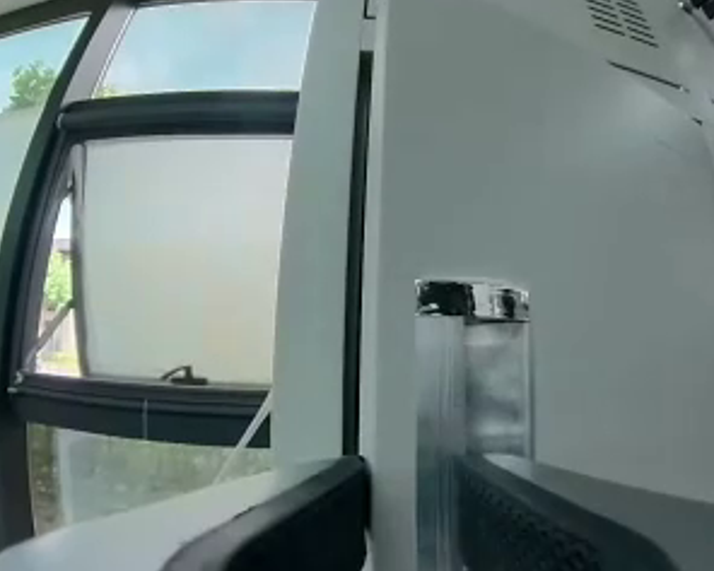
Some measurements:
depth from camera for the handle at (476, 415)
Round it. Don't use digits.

eleven centimetres

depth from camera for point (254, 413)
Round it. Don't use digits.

eighty-five centimetres

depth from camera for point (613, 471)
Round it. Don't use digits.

eleven centimetres

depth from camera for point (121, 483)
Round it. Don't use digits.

ninety centimetres

